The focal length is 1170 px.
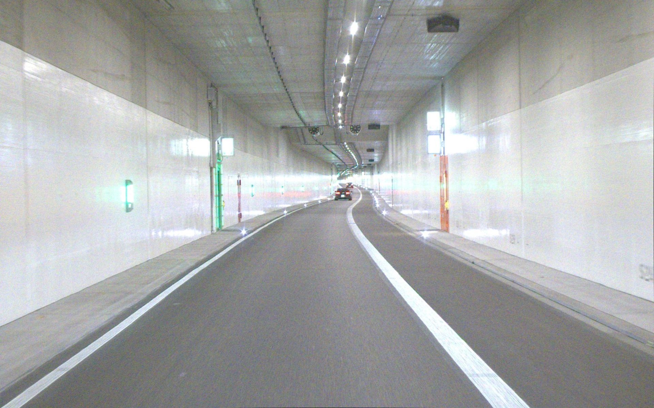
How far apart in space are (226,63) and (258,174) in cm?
2216

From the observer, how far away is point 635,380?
9707 millimetres

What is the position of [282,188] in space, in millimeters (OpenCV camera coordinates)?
(-2572, -713, 70732)

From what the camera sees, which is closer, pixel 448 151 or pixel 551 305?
pixel 551 305

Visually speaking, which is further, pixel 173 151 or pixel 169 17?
pixel 173 151

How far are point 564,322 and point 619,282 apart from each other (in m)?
2.83

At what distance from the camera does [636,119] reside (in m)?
15.6

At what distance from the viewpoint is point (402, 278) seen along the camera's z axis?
2039 centimetres

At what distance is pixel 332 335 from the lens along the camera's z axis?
12532 millimetres

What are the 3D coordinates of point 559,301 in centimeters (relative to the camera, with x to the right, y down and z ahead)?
(328, 141, 1632)

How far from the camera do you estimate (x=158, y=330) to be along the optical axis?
41.5ft

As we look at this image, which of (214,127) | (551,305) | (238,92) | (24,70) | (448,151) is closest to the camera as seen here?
(24,70)

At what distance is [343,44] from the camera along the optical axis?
26303 mm

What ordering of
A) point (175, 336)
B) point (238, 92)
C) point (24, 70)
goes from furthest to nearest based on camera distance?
point (238, 92), point (24, 70), point (175, 336)

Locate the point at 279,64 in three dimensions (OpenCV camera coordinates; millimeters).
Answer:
(-1248, -3713, 32200)

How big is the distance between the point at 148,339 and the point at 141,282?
22.5 feet

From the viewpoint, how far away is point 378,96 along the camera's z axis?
43.8 metres

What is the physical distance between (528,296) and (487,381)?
8011mm

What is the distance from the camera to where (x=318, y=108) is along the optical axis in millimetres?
49647

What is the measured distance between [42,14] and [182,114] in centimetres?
1382

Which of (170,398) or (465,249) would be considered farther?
(465,249)

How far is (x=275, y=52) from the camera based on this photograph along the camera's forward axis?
29067 mm

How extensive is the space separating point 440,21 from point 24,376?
16.1 metres
